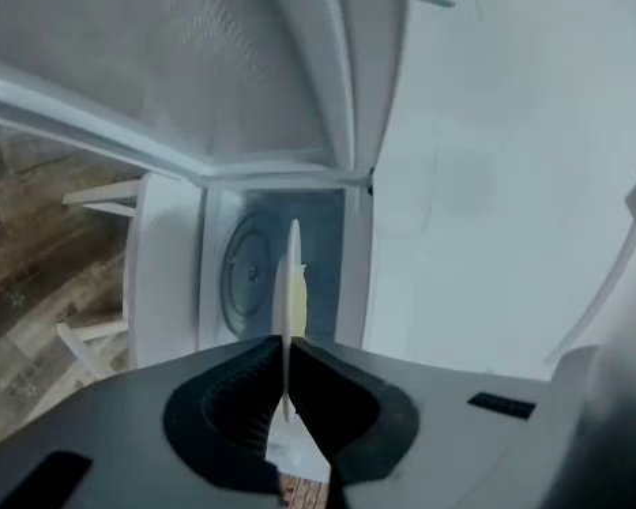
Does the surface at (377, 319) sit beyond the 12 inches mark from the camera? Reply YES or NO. YES.
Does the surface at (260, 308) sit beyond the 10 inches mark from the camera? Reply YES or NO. YES.
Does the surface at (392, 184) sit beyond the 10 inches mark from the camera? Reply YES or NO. YES.
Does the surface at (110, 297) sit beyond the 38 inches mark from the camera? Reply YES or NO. NO.
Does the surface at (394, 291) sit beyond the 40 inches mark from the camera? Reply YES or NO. NO.
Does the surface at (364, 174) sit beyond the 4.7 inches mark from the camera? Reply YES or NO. YES.
